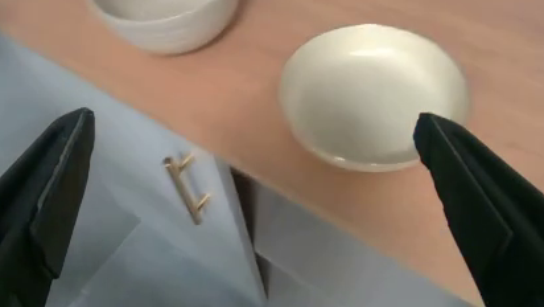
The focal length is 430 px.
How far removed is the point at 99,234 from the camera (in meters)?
1.058

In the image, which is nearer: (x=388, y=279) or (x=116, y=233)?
(x=388, y=279)

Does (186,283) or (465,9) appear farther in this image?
(186,283)

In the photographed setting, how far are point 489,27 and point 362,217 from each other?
0.717ft

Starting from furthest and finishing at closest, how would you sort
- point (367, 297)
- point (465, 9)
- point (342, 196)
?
1. point (367, 297)
2. point (465, 9)
3. point (342, 196)

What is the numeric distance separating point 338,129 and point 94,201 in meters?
0.824

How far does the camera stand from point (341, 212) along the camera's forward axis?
0.930 ft

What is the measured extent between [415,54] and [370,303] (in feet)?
1.235

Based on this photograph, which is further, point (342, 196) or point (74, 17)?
point (74, 17)

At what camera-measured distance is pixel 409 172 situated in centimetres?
29.8

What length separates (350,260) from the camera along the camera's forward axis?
643 mm

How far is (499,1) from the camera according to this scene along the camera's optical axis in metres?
0.400

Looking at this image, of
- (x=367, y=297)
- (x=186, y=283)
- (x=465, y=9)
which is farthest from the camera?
(x=186, y=283)

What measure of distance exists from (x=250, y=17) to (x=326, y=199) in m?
0.201

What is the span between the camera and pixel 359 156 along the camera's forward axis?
30.8 centimetres

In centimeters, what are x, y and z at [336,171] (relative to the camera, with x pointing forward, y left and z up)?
(30.1, -4.3, -1.2)

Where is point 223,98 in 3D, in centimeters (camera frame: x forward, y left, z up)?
(34.3, 3.9, 4.4)

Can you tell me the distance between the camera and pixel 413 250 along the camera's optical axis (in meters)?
0.268

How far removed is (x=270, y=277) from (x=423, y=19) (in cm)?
65.8

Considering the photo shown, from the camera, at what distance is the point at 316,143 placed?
1.019ft

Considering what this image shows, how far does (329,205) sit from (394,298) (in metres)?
0.384

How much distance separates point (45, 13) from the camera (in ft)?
1.385

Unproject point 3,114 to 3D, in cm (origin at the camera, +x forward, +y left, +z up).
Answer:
(68.1, 45.3, 6.5)
